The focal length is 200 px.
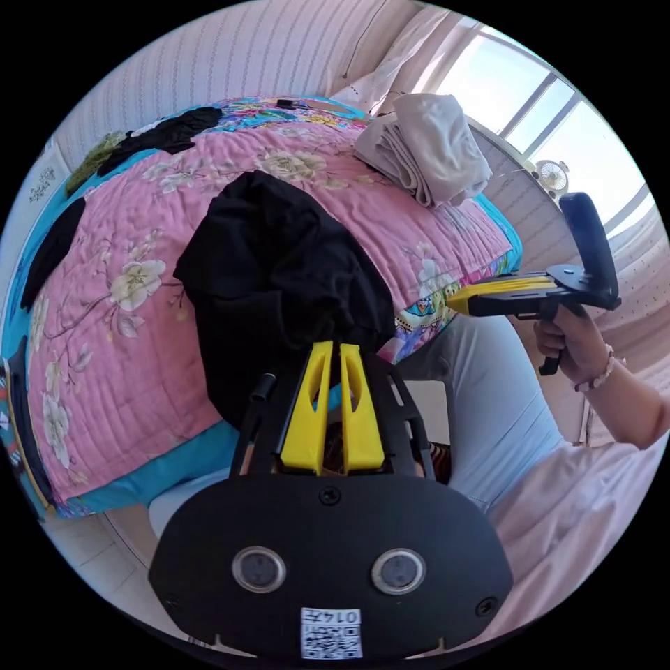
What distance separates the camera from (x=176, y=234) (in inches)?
9.50

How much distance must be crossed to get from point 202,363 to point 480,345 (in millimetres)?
505

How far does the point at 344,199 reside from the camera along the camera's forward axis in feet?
1.202

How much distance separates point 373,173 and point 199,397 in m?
0.676

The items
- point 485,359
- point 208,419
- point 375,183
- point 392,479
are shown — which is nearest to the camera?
point 392,479

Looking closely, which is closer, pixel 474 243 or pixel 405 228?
pixel 405 228

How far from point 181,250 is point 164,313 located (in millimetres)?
113

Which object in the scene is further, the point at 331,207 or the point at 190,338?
the point at 331,207

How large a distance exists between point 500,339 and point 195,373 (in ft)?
1.811

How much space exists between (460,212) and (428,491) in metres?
0.804

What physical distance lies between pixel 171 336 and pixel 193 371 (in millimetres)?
59

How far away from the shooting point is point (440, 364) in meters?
0.485

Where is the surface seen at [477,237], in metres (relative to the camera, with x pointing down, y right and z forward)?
(-0.348, 0.467, 0.503)

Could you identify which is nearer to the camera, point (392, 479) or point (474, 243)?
point (392, 479)

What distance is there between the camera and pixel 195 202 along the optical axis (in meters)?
0.276

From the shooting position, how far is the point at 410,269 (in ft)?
1.148

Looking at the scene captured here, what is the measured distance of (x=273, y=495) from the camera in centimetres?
4.5

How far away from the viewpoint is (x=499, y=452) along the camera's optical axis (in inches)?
8.63

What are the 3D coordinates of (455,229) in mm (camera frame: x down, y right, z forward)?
(-329, 346, 463)

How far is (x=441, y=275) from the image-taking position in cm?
38.6

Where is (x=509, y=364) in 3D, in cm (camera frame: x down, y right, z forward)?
(4.5, 34.3, 30.2)

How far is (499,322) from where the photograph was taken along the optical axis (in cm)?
36.8

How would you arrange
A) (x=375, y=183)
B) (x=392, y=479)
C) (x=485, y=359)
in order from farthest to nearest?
(x=375, y=183), (x=485, y=359), (x=392, y=479)
